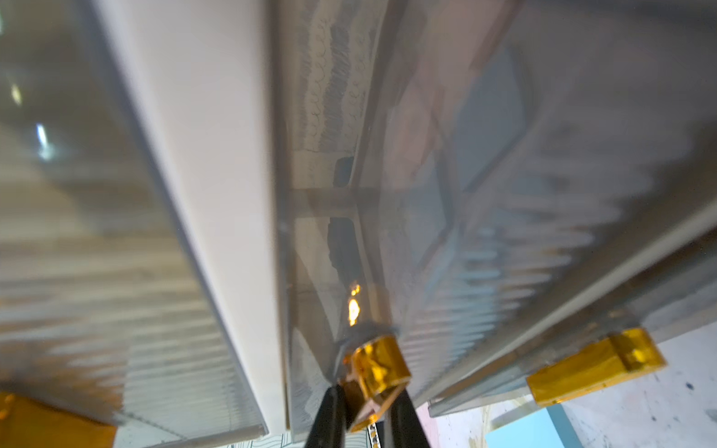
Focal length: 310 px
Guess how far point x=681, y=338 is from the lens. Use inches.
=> That's 4.8 inches.
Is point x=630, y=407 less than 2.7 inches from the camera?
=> No
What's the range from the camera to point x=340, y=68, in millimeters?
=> Its depth is about 46 millimeters.
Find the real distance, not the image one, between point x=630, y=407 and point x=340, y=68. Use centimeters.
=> Around 19.0 centimeters, point to point.
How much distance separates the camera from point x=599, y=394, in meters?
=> Around 0.154 meters.
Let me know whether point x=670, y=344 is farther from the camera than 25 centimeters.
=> No
